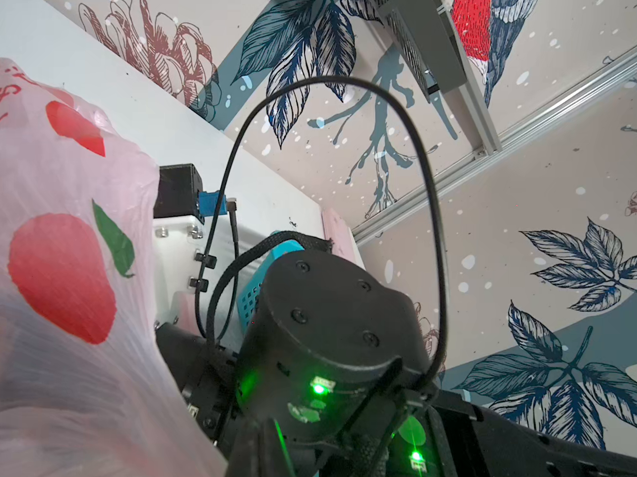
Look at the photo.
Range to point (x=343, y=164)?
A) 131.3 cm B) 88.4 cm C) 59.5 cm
B

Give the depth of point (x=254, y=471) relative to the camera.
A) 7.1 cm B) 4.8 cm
A

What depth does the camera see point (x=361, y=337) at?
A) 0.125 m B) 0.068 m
A

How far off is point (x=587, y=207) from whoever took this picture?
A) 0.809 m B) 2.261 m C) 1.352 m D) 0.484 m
A

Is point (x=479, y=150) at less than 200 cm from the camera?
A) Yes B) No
A

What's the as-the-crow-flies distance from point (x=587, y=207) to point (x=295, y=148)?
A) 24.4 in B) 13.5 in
A

